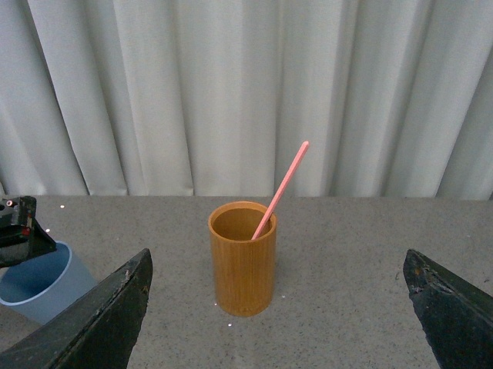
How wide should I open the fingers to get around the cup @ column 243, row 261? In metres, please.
0.074 m.

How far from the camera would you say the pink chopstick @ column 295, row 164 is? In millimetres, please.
359 mm.

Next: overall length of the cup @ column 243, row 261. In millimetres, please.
149 mm.

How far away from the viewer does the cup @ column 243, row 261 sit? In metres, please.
0.348 m.

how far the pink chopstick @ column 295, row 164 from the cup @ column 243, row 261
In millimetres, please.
127 mm.

